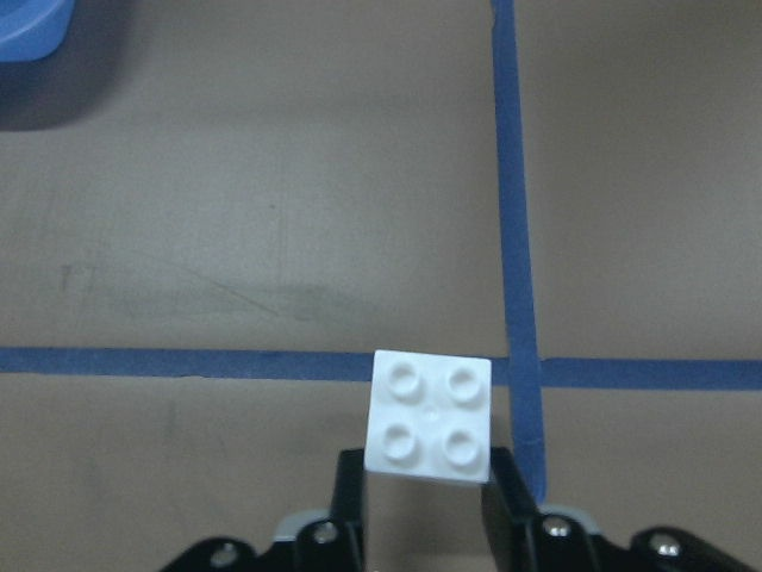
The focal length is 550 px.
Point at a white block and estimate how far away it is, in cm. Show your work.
Position in the image: (430, 399)
Edges: (425, 477), (435, 356)
Span in pixels = sqrt((435 - 425)^2 + (477 - 356)^2) = 121 px
Actual span: about 3.1 cm
Distance = focal length * actual span / span in pixels = 550 * 3.1 / 121 = 14.1 cm
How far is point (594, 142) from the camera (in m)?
0.215
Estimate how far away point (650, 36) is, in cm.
23.2
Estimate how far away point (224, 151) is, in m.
0.227
